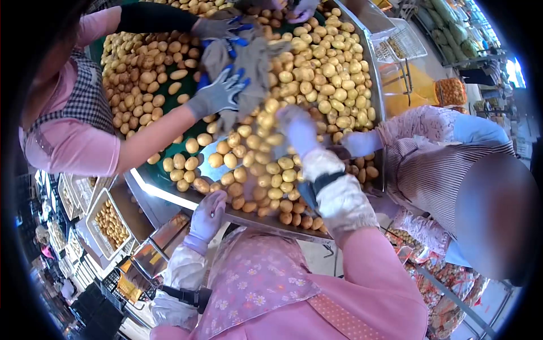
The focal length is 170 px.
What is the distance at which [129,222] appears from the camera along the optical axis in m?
0.852

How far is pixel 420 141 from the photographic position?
49.4 cm

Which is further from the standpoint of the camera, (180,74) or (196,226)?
(180,74)

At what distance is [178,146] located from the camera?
1.570 feet

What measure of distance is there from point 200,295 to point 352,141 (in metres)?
0.560

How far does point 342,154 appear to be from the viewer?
481 millimetres

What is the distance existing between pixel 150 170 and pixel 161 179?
5.3cm

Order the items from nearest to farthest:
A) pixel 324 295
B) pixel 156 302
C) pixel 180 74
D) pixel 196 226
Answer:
1. pixel 324 295
2. pixel 156 302
3. pixel 196 226
4. pixel 180 74

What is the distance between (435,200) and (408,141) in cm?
28.8

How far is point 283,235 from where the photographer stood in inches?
21.36

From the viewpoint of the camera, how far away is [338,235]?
32.7 cm

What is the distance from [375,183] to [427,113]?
0.340m

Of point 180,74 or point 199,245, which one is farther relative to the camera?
point 180,74

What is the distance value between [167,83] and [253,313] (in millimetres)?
681

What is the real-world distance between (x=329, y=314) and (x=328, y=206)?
0.746 ft

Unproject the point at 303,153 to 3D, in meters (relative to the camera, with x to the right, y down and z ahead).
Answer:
(0.057, -0.064, 0.412)

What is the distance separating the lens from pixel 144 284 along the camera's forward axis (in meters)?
0.624

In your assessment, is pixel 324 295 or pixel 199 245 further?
pixel 199 245

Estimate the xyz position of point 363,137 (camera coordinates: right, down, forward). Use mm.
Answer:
(242, -121, 445)

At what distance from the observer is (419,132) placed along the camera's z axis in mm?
370

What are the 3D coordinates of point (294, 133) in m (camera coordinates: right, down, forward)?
(0.036, -0.114, 0.413)

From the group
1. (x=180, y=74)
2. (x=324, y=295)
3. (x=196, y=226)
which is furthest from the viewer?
(x=180, y=74)

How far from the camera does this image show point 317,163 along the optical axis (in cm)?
37.6
